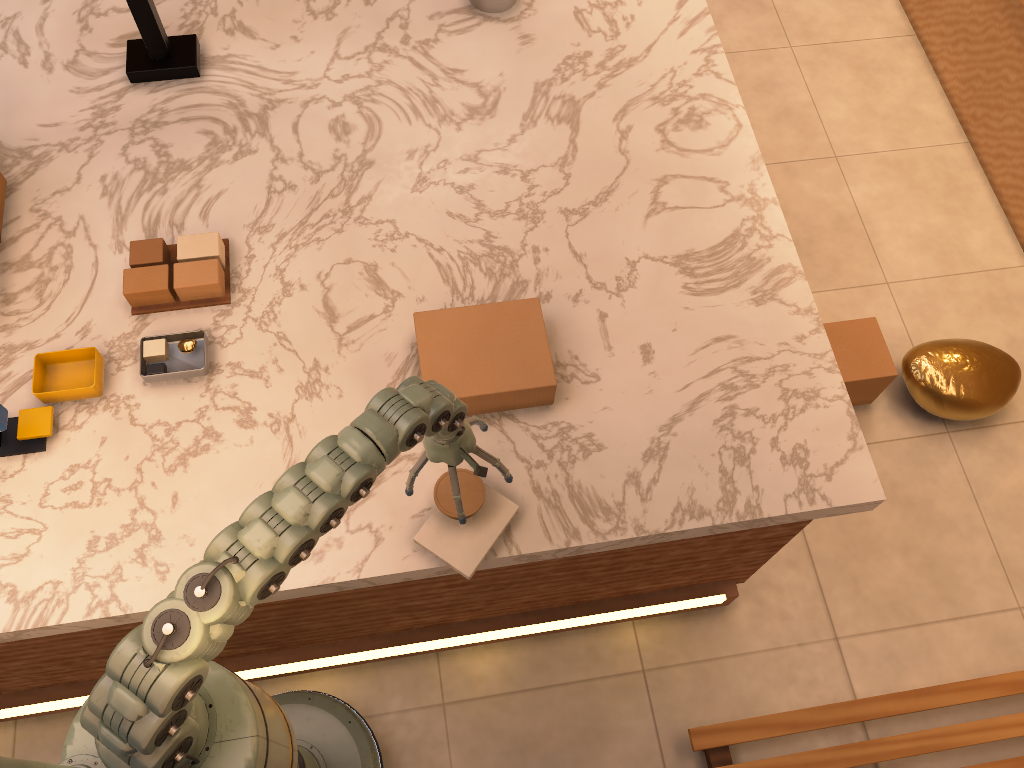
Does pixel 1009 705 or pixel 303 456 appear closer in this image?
pixel 303 456

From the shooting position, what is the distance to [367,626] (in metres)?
2.42

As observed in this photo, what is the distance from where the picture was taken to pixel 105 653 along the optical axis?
220.8 cm

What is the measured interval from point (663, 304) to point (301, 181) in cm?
94.0

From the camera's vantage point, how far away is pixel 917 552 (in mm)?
2835

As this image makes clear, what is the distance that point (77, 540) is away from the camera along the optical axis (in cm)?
179.8

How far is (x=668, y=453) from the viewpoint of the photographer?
6.314 ft

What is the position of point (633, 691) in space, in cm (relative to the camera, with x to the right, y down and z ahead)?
(35.7, 90.2, 262.0)

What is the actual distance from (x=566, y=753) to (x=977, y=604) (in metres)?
1.36

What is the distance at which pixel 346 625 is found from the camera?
236.4 centimetres

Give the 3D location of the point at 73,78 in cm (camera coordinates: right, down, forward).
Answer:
(-114.8, -80.0, 233.7)

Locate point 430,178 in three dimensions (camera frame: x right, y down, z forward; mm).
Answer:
(-204, -514, 2231)

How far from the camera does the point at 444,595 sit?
2.24m

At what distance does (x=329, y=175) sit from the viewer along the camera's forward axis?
7.298 ft

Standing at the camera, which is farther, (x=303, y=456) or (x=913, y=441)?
(x=913, y=441)

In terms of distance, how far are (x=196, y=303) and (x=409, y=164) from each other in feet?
2.06

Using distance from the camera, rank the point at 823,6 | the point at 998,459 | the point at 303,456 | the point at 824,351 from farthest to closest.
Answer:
the point at 823,6 → the point at 998,459 → the point at 824,351 → the point at 303,456

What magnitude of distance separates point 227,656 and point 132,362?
0.94 meters

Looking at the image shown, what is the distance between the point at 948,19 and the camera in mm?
3629

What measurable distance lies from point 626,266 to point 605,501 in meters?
0.59

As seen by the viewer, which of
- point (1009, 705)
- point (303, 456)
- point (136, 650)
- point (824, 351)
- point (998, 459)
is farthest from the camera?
point (998, 459)

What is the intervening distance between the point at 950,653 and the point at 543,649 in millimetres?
1232

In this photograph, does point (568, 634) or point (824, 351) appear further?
point (568, 634)
